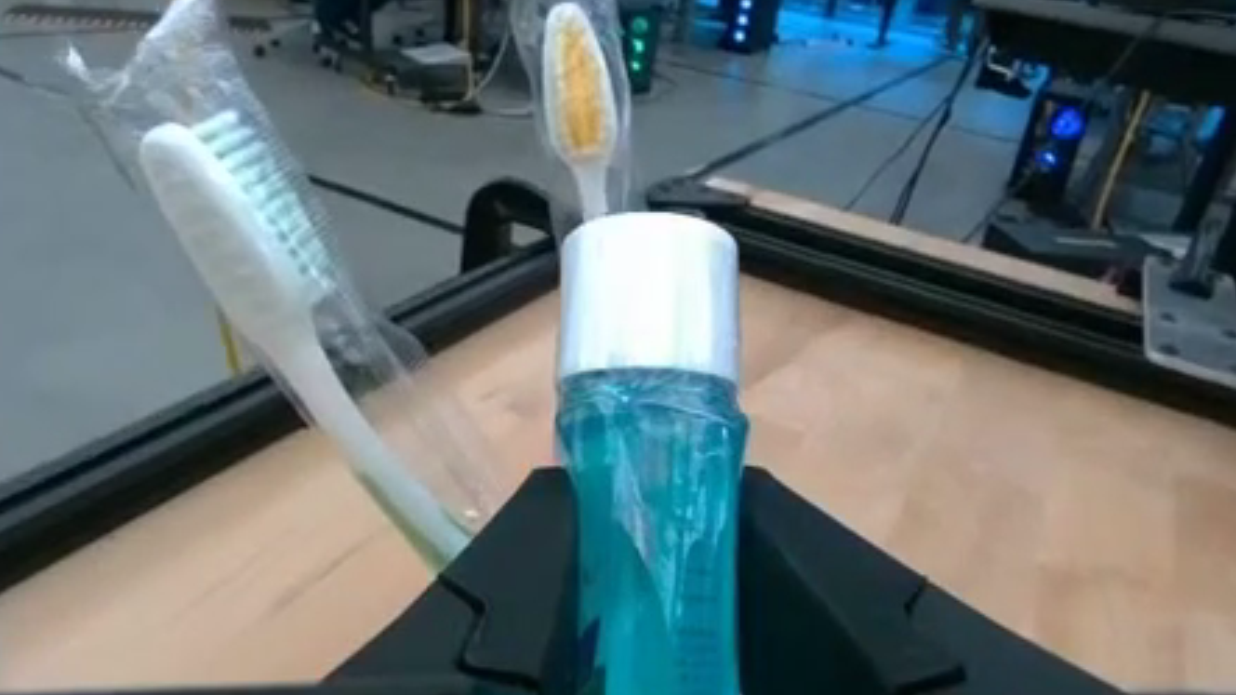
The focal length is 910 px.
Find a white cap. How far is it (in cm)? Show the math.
Location: (643, 291)
Edges: (563, 294), (739, 299)
Size in the image = sqrt((739 - 563)^2 + (299 - 294)^2) = 176 px
True size ≈ 2.0 cm
Distance = focal length * true size / size in the image = 910 * 2.0 / 176 = 10.3 cm
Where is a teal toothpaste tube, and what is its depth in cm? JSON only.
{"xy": [643, 562], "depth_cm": 8.8}
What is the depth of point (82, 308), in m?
2.116
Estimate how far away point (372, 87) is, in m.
4.284
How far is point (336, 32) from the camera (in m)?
4.410
